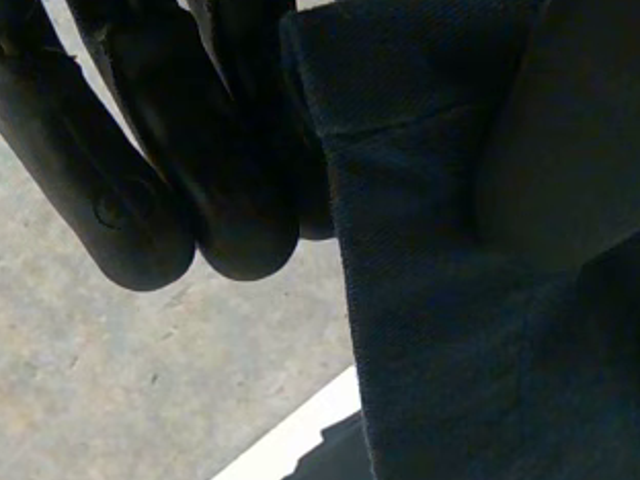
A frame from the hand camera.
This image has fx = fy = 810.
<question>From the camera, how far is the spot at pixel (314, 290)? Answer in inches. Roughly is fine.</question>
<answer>The spot at pixel (314, 290) sits about 27 in away.</answer>
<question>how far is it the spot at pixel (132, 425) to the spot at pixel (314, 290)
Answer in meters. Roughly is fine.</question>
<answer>About 0.19 m.</answer>
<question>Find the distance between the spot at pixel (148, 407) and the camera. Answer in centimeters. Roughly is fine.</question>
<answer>Approximately 65 cm.</answer>
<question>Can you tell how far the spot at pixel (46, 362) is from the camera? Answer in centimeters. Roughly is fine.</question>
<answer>The spot at pixel (46, 362) sits about 61 cm away.</answer>
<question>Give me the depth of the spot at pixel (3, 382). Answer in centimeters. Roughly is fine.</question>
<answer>60 cm, roughly.</answer>
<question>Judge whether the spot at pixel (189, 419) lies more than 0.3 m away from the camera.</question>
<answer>yes</answer>
